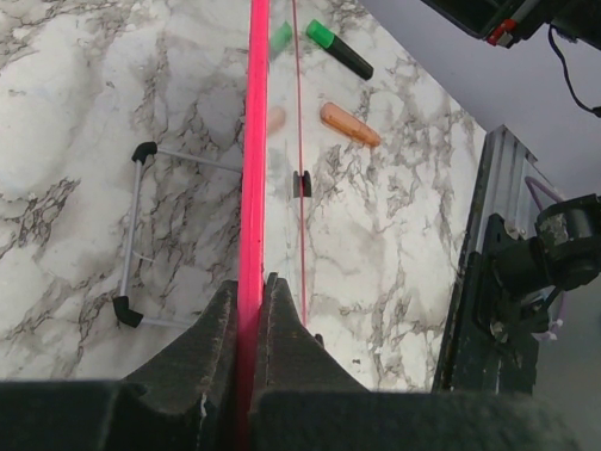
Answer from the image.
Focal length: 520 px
The picture puts the point at 590,170 at a depth of 86.7 centimetres.
Along the camera's viewing axis, the green marker at pixel 340,49 is 66.2 centimetres out.
When the point at 142,346 and the orange cap at pixel 351,123 are compared by distance to the camera, the closer is the point at 142,346.
For the point at 39,30 versus the point at 143,14, closer to the camera is the point at 39,30.
Between the point at 587,2 and the point at 413,306, the lens is nearest to the point at 587,2.
The point at 571,161 sits 86.9 centimetres from the camera.
From the orange cap at pixel 351,123 to the green marker at pixel 340,49 it is 12.0 centimetres.
